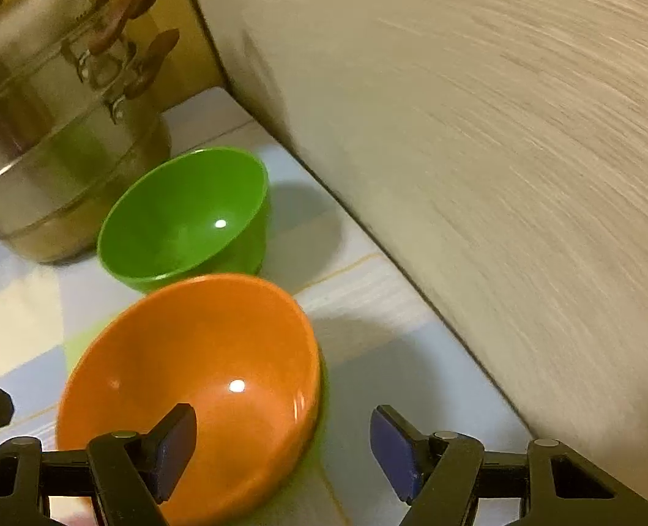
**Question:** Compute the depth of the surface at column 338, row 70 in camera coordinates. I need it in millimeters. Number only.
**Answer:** 286

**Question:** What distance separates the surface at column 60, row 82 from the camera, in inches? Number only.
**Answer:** 13.5

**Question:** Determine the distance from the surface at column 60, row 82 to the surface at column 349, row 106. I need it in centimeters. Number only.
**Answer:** 26.3

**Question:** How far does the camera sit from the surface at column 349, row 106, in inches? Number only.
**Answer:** 11.9

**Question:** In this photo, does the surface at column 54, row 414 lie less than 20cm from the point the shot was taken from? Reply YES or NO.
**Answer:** NO

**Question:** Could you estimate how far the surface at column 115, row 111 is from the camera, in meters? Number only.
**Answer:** 0.397

